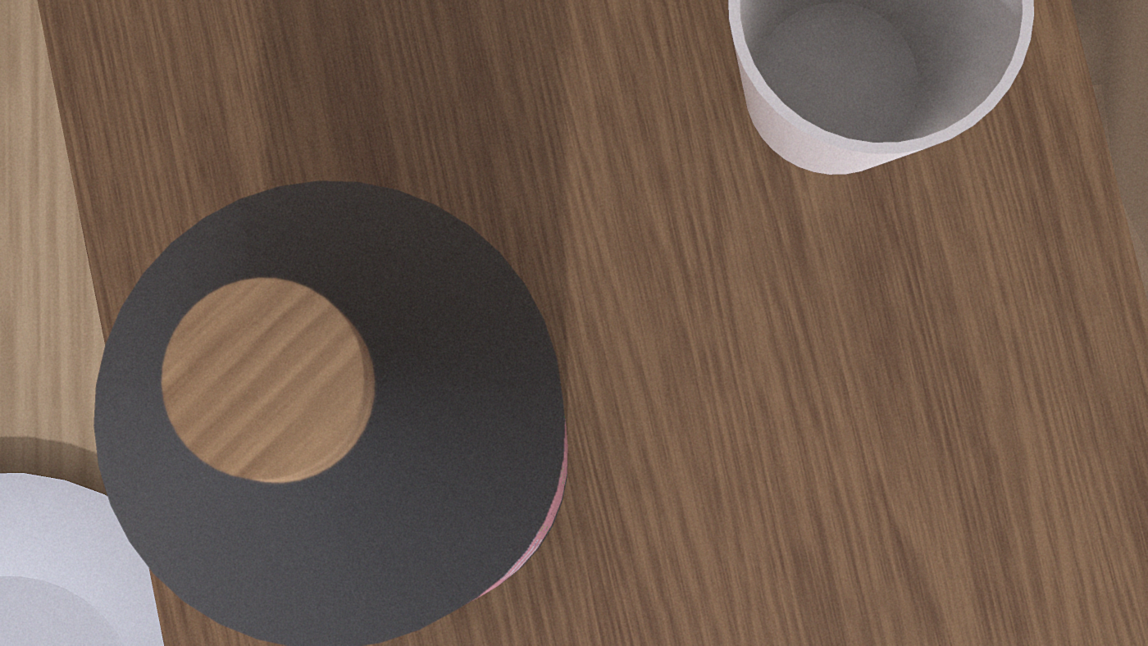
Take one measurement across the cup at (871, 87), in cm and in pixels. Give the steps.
True size: about 7.0 cm
Edges: (743, 87), (1009, 87)
Size in the image = 1009 - 743 = 266 px
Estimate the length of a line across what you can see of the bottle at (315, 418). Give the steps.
True size: about 8.7 cm
Edges: (105, 488), (550, 340)
Size in the image = sqrt((550 - 105)^2 + (488 - 340)^2) = 469 px
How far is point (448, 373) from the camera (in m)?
0.34
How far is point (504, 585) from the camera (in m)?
0.60
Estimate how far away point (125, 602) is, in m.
0.83
